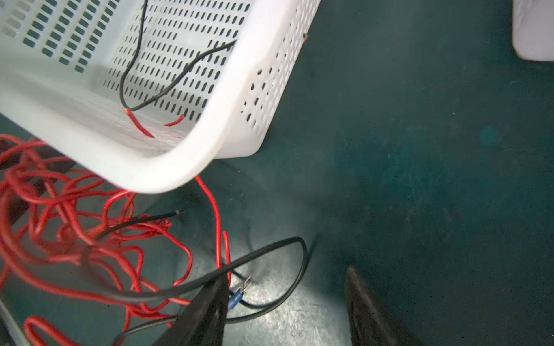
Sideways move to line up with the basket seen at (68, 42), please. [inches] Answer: left: 10.3 inches
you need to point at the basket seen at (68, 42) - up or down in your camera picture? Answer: up
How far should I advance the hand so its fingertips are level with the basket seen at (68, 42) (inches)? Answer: about 8.4 inches
